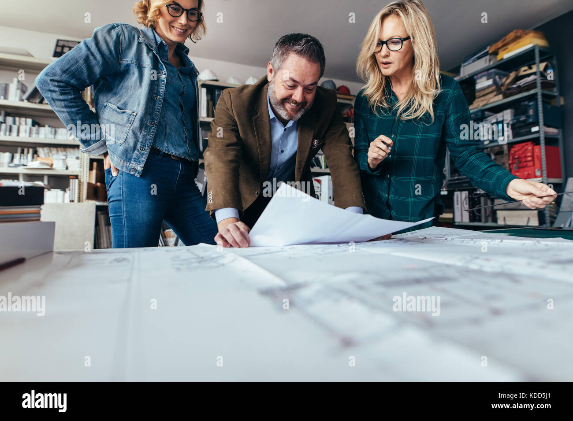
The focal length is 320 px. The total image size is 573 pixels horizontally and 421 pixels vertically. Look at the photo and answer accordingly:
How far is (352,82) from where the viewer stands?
15.4 ft

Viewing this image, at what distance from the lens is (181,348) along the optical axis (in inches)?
8.2

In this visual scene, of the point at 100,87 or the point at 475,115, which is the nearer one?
the point at 100,87

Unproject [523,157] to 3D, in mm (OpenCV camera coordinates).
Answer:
(2226, -499, 3018)

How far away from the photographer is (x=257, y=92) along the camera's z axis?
1.05 m

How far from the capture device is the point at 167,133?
105 cm

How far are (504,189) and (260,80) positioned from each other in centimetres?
81

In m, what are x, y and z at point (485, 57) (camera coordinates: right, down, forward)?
(2.09, -1.61, 3.36)

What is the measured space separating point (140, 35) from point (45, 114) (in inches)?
115

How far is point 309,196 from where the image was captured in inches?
21.8

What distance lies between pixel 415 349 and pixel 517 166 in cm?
363

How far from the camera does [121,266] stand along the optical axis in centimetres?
48

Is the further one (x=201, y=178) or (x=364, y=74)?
(x=201, y=178)

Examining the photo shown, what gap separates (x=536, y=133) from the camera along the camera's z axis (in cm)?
292

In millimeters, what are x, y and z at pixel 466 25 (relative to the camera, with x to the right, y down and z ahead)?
(1823, -1868, 3244)

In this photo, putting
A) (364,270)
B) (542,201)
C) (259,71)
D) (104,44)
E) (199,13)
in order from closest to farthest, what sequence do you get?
(364,270)
(542,201)
(104,44)
(199,13)
(259,71)

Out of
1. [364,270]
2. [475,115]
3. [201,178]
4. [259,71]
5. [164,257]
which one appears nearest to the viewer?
[364,270]

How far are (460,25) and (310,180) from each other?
124 inches

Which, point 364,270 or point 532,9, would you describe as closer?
point 364,270

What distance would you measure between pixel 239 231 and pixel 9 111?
3563 mm

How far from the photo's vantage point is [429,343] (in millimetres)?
218

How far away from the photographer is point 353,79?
4605mm

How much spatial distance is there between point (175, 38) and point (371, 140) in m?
0.76
